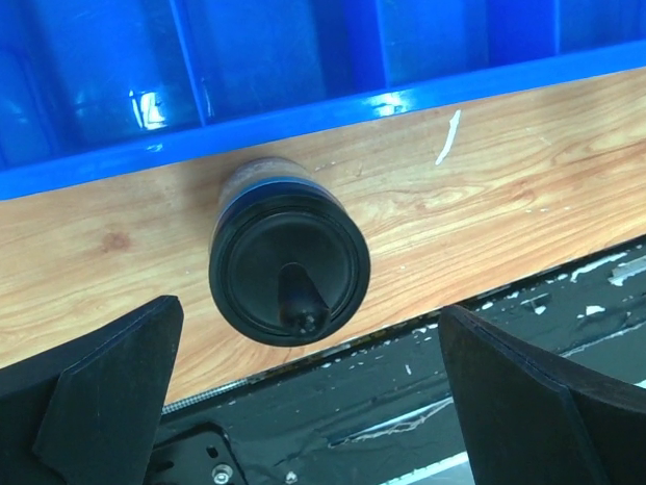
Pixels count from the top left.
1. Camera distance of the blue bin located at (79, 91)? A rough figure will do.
0.23 metres
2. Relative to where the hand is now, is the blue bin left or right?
Left
